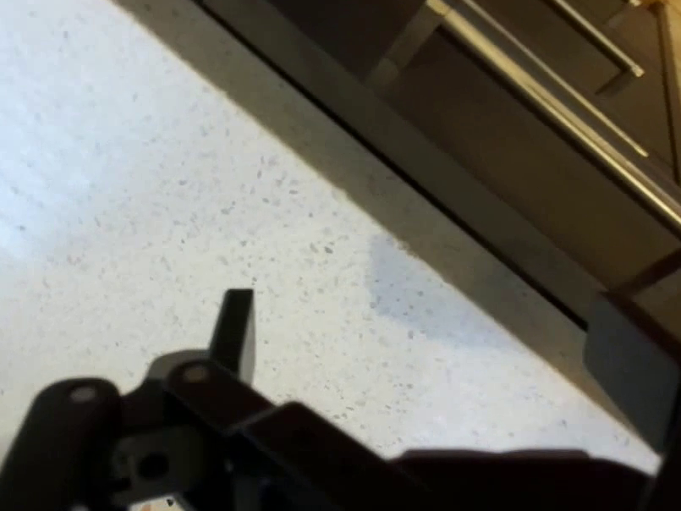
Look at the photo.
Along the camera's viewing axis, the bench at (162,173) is 10.3 inches out.
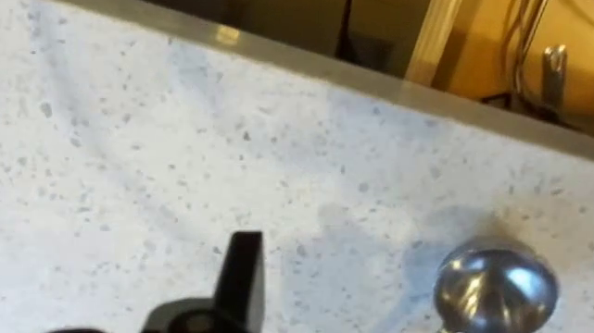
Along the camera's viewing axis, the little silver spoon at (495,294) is 9.2 inches out.
